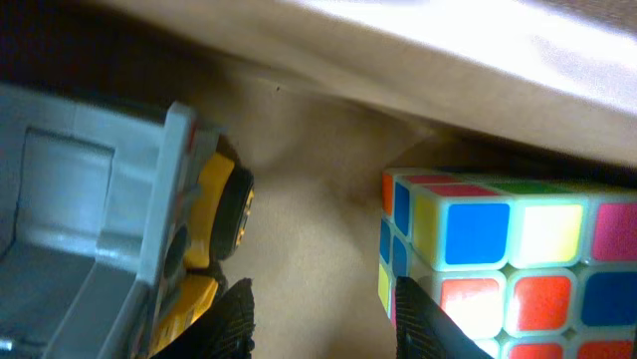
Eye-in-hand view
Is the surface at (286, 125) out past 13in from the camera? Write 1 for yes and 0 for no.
0

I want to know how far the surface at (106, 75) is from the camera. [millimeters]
Estimated at 124mm.

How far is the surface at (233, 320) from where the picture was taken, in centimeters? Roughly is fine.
7cm from the camera.

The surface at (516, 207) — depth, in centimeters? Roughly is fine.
9cm or so.

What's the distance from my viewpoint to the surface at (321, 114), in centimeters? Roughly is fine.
Looks like 13cm.

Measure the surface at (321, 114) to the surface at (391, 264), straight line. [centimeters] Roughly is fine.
6cm

